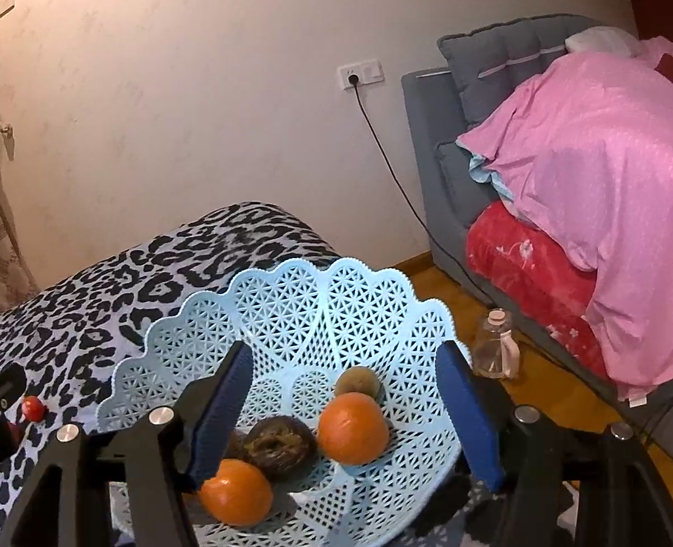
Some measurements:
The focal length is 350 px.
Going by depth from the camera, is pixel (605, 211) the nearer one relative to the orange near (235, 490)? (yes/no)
No.
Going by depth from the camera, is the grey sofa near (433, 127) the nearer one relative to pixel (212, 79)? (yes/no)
No.
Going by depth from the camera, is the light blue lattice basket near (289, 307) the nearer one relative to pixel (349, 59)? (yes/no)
Yes.
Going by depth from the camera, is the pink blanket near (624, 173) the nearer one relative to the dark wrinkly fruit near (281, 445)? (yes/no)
No.
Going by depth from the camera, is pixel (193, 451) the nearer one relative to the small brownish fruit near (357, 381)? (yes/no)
Yes.
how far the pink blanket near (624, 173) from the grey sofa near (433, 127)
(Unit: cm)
~78.8 centimetres
